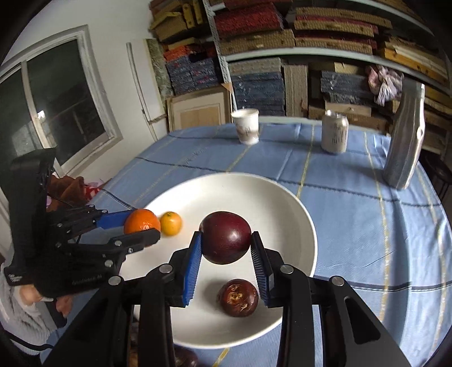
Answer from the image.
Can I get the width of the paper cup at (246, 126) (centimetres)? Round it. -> Roughly 6cm
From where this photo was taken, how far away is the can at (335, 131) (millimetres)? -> Roughly 306mm
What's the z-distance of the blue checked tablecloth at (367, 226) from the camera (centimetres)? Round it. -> Roughly 19cm
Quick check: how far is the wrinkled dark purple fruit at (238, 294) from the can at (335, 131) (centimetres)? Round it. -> Roughly 36cm
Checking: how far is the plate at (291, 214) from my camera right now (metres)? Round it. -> Roughly 0.22m
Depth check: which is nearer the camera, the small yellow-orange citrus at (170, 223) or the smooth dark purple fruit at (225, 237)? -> The smooth dark purple fruit
